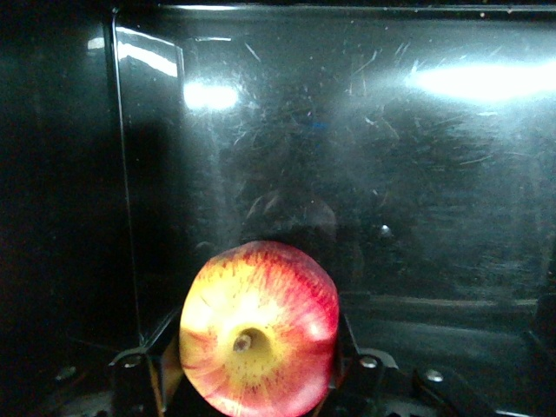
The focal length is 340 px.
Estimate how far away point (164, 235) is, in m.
0.21
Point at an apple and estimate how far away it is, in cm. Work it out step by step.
Position in the image: (261, 310)
Edges: (181, 321), (336, 337)
Size in pixels = sqrt((336 - 181)^2 + (337 - 321)^2) = 156 px
Actual size: about 6.2 cm
Distance from the camera = focal length * actual size / size in pixels = 340 * 6.2 / 156 = 13.5 cm
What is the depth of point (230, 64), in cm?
17.1
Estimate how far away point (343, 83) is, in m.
0.17
